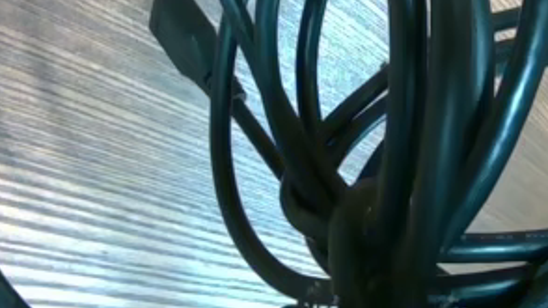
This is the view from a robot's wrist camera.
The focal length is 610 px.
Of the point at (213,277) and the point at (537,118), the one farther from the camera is the point at (537,118).
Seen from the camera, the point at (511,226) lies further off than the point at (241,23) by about twenty-eight centimetres.
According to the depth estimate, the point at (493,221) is forty-one centimetres from the camera.
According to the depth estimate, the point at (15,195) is twenty-four centimetres from the camera.
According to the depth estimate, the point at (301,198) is thirteen centimetres from the camera.
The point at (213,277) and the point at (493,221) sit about twenty-one centimetres from each other.
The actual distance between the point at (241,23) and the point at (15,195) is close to thirteen centimetres.
